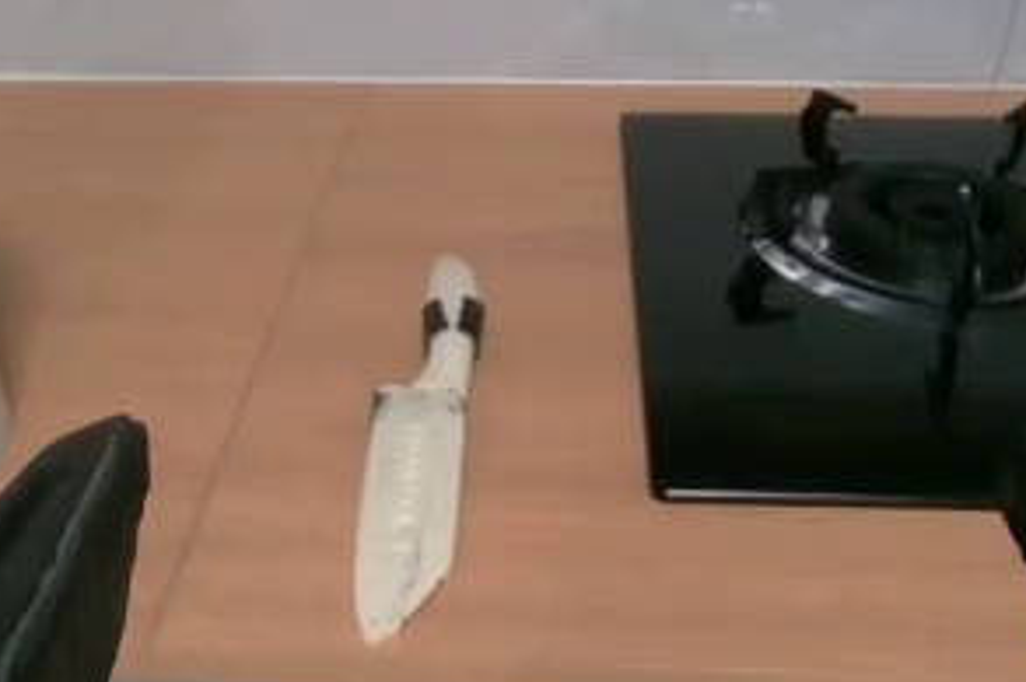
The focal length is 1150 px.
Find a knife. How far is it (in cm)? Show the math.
Position in the image: (414, 463)
Opposite edges: (368, 444), (462, 455)
Span in pixels = √((462 − 368)² + (455 − 444)²) = 95 px
Actual span ≈ 4.3 cm
Depth = focal length × actual span ÷ span in pixels = 1150 × 4.3 ÷ 95 = 52.1 cm
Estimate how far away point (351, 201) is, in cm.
69.2
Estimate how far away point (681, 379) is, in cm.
55.4
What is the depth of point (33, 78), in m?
0.832
